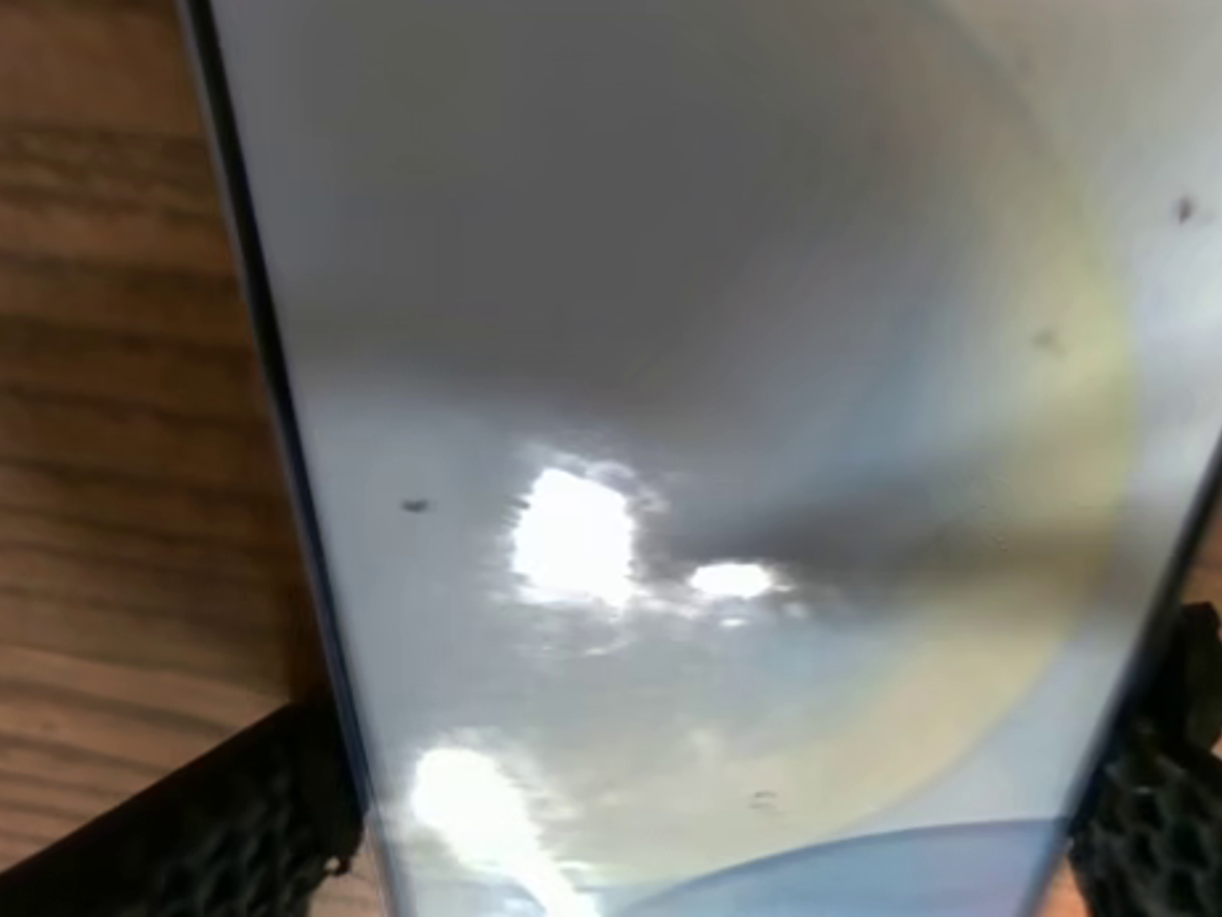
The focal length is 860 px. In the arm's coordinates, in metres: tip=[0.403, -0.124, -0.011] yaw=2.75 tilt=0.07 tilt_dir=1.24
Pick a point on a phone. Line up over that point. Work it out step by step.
Phone: at (780, 266)
Spot straight below the gripper: (665, 746)
Offset right in the image ≈ 0.008 m
Offset up in the image ≈ 0.055 m
Image right, in the arm's axes = (cos(yaw), sin(yaw)) = (cos(2.75), sin(2.75)) = (-0.924, 0.382)
Image up, in the arm's axes = (-sin(yaw), cos(yaw)) = (-0.382, -0.924)
Move = offset right × image right + offset up × image up = 0.008 × (-0.924, 0.382) + 0.055 × (-0.382, -0.924) = (-0.028, -0.048) m
Target = tip + move = (0.403, -0.124) + (-0.028, -0.048) = (0.375, -0.172) m
Length of the move = √((-0.028)² + (-0.048)²) = 0.056 m
Lined up before moving (within 0.02 m)? 0.056 ≥ 0.02, so no
